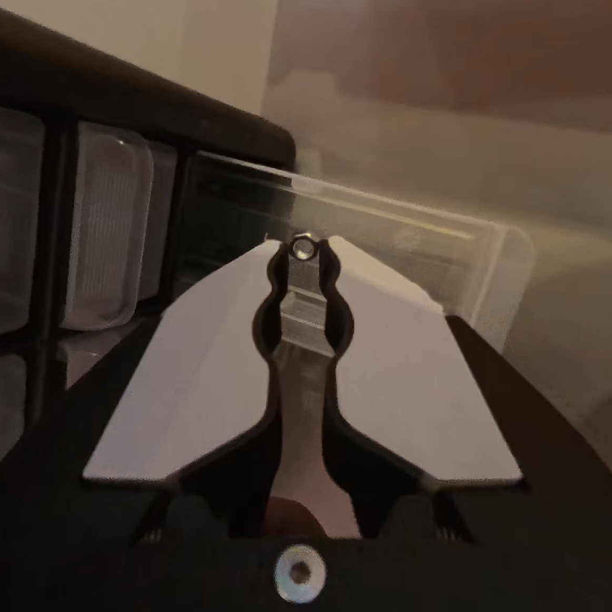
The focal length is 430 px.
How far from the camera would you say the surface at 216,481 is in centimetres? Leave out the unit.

6.8

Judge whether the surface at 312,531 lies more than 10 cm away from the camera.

Yes.

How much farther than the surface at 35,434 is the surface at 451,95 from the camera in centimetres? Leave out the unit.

9.3

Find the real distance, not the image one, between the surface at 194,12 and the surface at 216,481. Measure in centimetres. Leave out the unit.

21.7

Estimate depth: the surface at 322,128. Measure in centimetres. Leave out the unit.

18.5

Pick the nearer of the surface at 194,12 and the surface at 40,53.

surface at 40,53

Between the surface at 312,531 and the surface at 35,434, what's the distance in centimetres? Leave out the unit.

18.1

